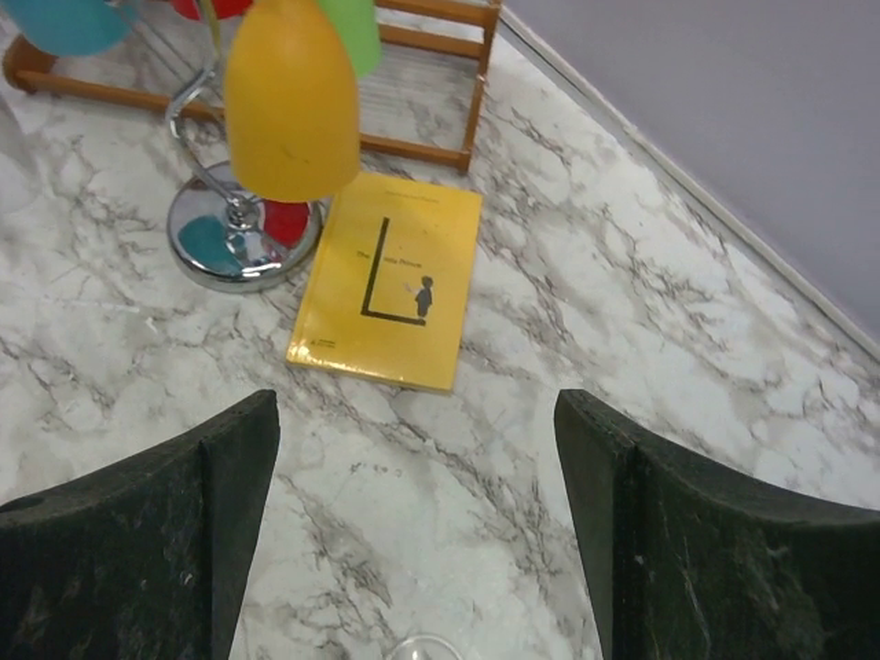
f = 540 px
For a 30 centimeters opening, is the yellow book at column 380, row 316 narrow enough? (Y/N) Y.
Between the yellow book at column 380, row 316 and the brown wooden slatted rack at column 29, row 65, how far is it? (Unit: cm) 47.2 centimeters.
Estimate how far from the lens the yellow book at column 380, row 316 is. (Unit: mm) 496 millimeters.
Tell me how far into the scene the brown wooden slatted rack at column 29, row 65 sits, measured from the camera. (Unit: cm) 56.8 centimeters.
